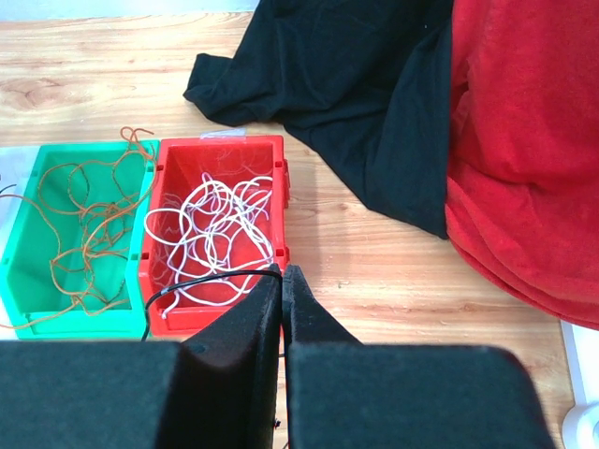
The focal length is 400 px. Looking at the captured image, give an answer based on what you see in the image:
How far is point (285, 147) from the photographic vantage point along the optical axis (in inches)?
18.78

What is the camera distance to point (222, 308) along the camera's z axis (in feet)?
1.15

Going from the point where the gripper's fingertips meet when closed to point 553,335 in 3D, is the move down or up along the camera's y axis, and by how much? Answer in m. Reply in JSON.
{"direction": "down", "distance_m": 0.083}

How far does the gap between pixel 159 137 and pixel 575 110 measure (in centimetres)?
42.8

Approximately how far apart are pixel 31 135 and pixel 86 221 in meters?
0.17

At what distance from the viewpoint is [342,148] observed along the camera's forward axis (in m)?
0.46

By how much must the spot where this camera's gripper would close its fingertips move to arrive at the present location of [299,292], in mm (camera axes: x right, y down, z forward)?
(5, 0, -38)

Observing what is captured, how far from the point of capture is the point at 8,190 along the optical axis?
0.42 meters

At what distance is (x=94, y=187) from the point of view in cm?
42.8

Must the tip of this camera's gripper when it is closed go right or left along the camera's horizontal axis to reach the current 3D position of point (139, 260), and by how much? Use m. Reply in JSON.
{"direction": "left", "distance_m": 0.127}

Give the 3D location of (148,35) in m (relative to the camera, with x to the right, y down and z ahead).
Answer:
(-0.218, -0.274, 0.578)

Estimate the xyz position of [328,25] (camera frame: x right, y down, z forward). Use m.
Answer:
(0.028, -0.192, 0.386)

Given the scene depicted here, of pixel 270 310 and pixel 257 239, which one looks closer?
pixel 270 310

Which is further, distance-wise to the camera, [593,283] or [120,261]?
[120,261]

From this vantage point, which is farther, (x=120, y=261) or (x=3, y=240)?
(x=120, y=261)

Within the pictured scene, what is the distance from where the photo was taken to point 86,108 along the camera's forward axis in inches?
20.49

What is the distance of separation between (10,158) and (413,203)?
396mm

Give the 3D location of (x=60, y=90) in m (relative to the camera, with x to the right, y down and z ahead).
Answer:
(-0.322, -0.181, 0.537)

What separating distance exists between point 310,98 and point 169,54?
246 mm

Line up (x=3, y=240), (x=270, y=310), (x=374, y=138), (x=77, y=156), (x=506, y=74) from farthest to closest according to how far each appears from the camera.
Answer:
(x=374, y=138), (x=77, y=156), (x=3, y=240), (x=506, y=74), (x=270, y=310)

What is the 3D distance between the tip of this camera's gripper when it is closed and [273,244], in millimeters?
190

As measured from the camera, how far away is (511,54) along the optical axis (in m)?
0.30

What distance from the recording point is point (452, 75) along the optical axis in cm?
34.8

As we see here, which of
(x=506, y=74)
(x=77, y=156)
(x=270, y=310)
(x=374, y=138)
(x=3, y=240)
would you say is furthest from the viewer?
(x=374, y=138)

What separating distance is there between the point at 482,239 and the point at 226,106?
1.002 ft

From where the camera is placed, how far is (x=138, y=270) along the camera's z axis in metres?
0.33

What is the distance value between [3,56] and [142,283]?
0.48 meters
